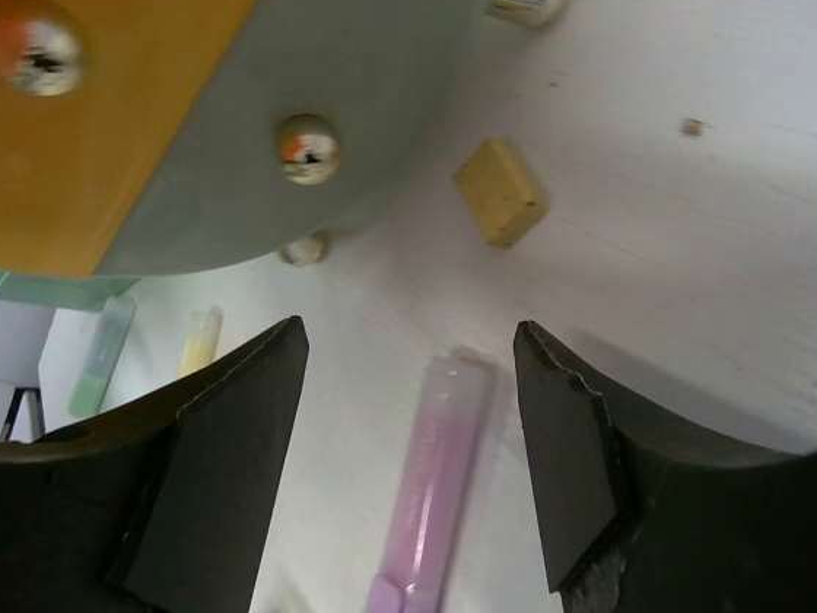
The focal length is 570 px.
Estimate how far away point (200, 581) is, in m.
0.085
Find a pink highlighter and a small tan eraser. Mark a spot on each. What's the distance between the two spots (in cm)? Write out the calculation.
Pink highlighter: at (457, 386), depth: about 18.9 cm
Small tan eraser: at (506, 200), depth: about 18.4 cm
Offset across the image: about 6.2 cm
Depth offset = 18.9 - 18.4 = 0.5 cm
Total distance = sqrt(offset across the image^2 + depth offset^2) = sqrt(6.2^2 + 0.5^2) = 6.2 cm
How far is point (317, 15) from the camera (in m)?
0.157
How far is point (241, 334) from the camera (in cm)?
32.8
